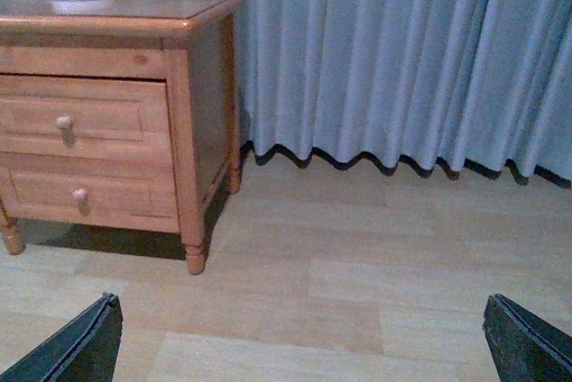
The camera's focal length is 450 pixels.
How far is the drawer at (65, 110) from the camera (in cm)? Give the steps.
Physical size: about 14.2 cm
Endpoints: (63, 156), (67, 78)
Size in pixels = sqrt((67 - 63)^2 + (156 - 78)^2) = 78 px
Distance = focal length * physical size / size in pixels = 450 * 14.2 / 78 = 81.9 cm
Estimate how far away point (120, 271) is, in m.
0.942
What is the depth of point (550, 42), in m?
1.079
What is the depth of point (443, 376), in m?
0.725
